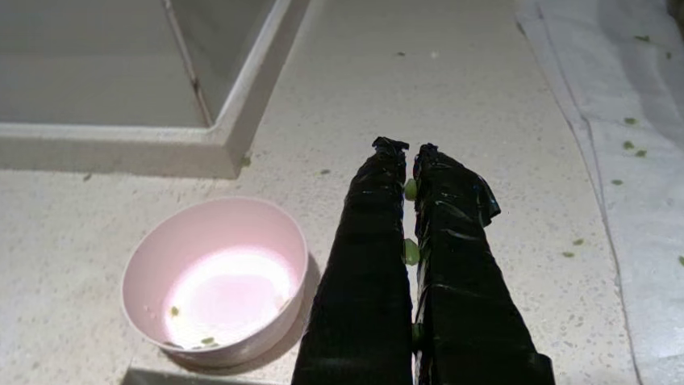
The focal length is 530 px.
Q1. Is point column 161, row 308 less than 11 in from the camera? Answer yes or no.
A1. no

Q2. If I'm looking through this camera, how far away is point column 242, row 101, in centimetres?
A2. 47.0

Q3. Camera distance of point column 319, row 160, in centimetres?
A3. 46.1

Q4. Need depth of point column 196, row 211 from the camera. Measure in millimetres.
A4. 374

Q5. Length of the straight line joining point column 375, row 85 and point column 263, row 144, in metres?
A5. 0.131

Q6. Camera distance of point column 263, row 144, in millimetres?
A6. 484

